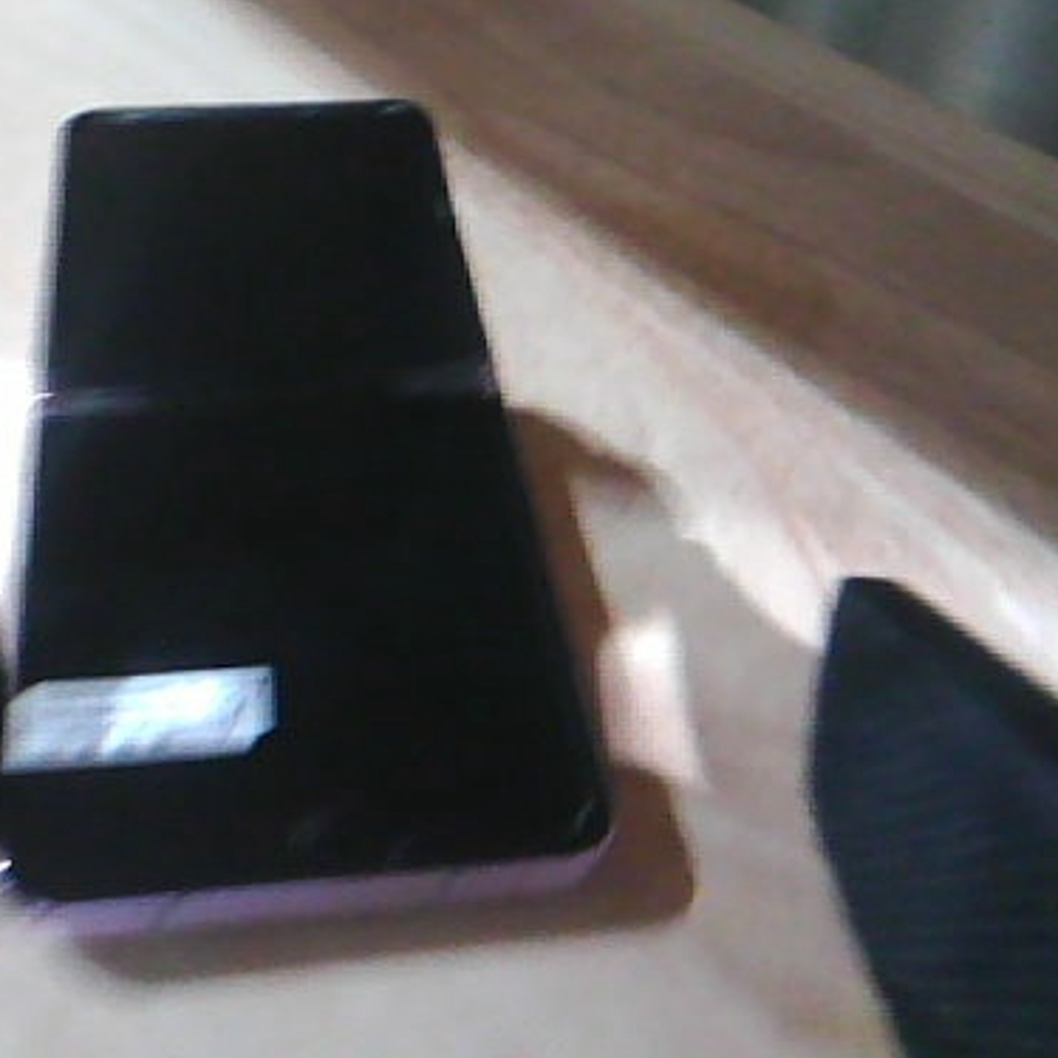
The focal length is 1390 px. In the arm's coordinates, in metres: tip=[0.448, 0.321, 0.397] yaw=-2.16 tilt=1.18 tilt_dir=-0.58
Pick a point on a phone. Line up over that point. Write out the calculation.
Phone: at (264, 468)
Where the gripper would land: (417, 1008)
Error right in the image ≈ -0.025 m
Error up in the image ≈ 0.083 m
Image right, in the arm's axes = (cos(yaw), sin(yaw)) = (cos(-2.16), sin(-2.16)) = (-0.556, -0.831)
Image up, in the arm's axes = (-sin(yaw), cos(yaw)) = (0.831, -0.556)
Move = error right * image right + error up * image up = -0.025 * (-0.556, -0.831) + 0.083 * (0.831, -0.556) = (0.083, -0.025) m
Goal = tip + move = (0.448, 0.321) + (0.083, -0.025) = (0.531, 0.296) m
Distance to move = sqrt(0.083^2 + (-0.025)^2) = 0.087 m
Already lined up (within 0.02 m)? 0.087 >= 0.02, so no
